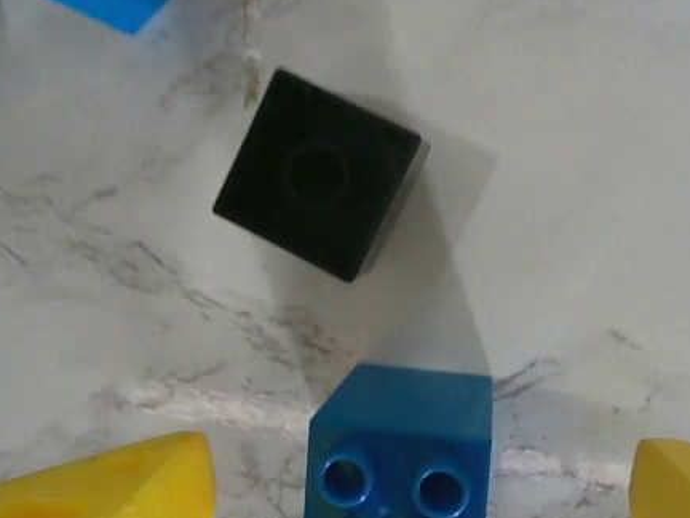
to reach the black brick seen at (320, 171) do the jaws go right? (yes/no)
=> no
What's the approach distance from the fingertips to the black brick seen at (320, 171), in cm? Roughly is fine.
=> 5 centimetres
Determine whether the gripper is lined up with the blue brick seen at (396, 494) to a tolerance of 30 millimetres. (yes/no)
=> yes
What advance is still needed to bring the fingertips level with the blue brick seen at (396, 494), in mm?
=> 7 millimetres
